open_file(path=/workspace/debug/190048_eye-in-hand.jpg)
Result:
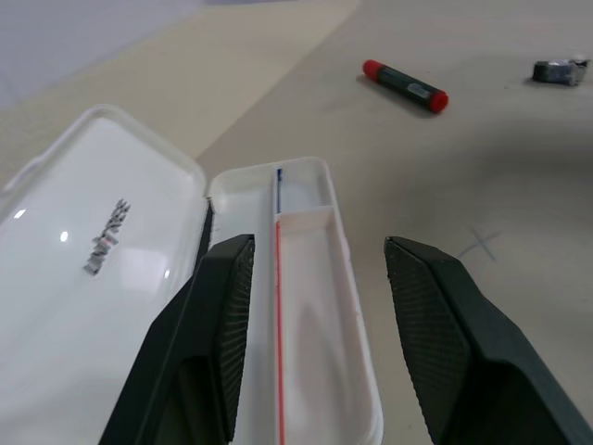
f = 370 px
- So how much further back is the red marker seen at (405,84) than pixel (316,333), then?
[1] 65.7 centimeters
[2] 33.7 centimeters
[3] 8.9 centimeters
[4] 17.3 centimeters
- 4
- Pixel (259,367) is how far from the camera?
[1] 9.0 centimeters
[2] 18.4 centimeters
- 2
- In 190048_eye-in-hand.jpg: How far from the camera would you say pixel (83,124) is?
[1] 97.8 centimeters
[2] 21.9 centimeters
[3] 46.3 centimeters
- 2
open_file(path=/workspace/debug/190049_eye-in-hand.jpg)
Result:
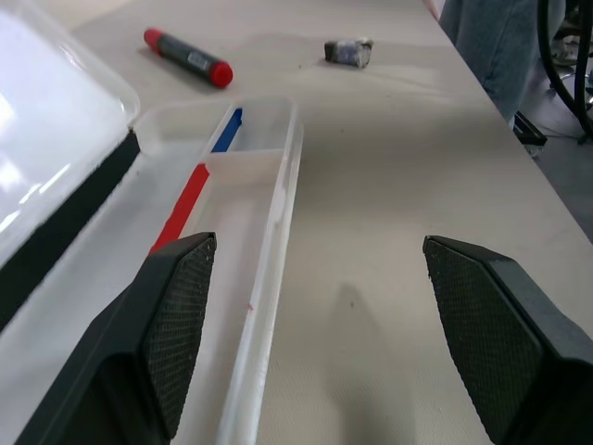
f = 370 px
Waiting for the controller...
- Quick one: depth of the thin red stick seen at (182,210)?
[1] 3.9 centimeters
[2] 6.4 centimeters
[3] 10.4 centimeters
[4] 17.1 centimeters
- 4
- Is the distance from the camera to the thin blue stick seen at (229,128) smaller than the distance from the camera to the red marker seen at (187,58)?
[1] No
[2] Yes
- 2
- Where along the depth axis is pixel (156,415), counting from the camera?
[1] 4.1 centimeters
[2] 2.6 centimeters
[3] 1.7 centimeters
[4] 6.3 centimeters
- 4
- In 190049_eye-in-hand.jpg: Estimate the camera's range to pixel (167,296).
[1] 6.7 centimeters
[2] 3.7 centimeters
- 1
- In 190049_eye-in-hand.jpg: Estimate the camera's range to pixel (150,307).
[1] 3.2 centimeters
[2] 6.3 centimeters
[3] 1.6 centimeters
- 2
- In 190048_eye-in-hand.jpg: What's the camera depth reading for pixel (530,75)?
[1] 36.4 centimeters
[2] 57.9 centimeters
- 1
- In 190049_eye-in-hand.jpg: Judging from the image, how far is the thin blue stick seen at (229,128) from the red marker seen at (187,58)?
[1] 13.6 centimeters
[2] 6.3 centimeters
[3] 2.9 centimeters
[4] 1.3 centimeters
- 1
